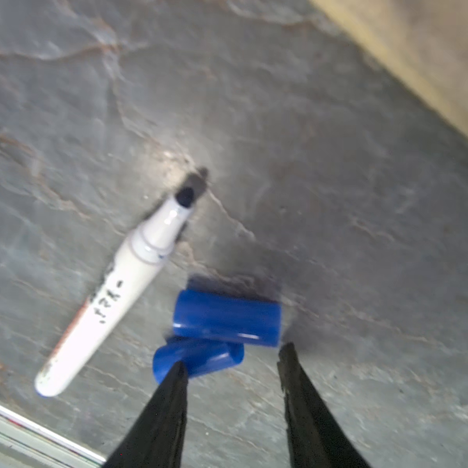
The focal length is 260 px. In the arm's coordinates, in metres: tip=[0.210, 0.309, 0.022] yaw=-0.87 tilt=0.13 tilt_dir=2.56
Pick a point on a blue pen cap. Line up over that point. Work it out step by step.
Blue pen cap: at (209, 316)
Where the gripper would land: (232, 374)
Error right in the image ≈ -0.008 m
Error up in the image ≈ 0.025 m
Image right, in the arm's axes = (cos(yaw), sin(yaw)) = (cos(-0.87), sin(-0.87)) = (0.645, -0.764)
Image up, in the arm's axes = (-sin(yaw), cos(yaw)) = (0.764, 0.645)
Move = error right × image right + error up × image up = -0.008 × (0.645, -0.764) + 0.025 × (0.764, 0.645) = (0.014, 0.022) m
Target = tip + move = (0.210, 0.309) + (0.014, 0.022) = (0.224, 0.331) m
Length of the move = √(0.014² + 0.022²) = 0.026 m
Already lined up (within 0.02 m)? 0.026 ≥ 0.02, so no
